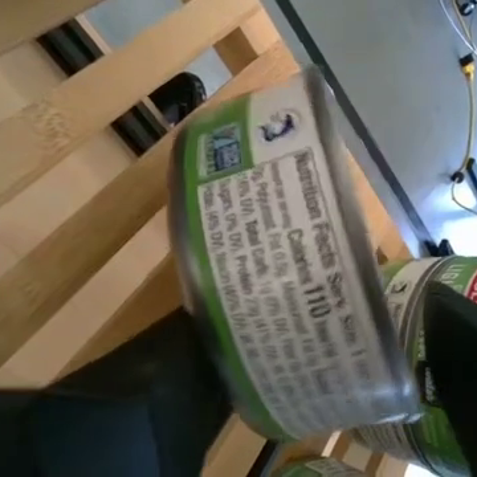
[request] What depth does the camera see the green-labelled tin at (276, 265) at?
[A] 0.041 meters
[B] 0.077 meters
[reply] [B] 0.077 meters
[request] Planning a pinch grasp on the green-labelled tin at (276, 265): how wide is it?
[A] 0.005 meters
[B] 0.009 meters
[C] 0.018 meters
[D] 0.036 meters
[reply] [D] 0.036 meters
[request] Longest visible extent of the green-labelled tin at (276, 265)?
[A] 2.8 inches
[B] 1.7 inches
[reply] [A] 2.8 inches
